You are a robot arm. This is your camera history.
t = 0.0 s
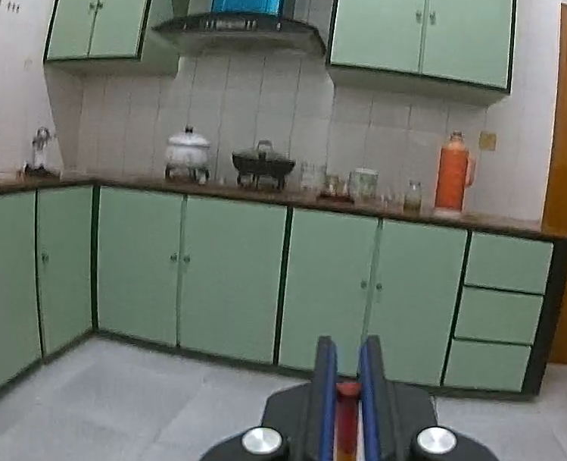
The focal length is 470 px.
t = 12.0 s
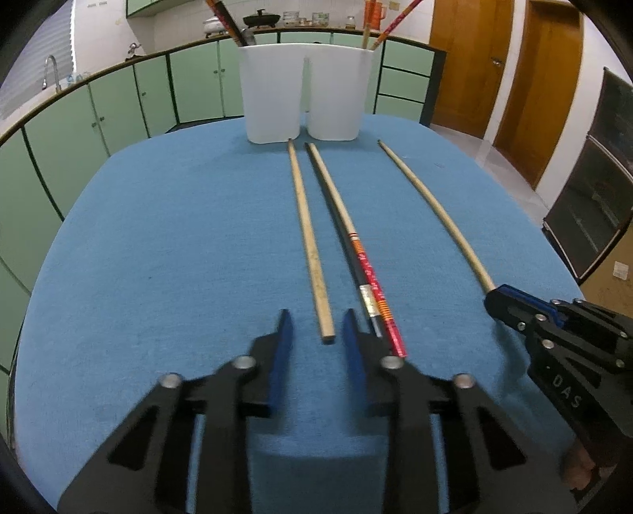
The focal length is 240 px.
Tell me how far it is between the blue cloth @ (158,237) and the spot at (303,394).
0.16m
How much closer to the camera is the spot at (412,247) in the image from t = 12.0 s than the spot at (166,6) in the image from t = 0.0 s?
2.07m
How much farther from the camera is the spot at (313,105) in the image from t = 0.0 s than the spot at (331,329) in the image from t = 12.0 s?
2.27m
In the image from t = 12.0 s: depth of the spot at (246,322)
0.12m
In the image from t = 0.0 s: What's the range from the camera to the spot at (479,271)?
1.79m
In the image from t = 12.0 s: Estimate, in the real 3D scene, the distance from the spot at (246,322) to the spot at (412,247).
0.12m
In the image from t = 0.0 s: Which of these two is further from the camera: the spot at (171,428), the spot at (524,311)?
The spot at (524,311)
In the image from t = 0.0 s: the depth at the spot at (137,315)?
2.15m
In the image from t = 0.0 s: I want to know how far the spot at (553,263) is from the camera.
1.72m
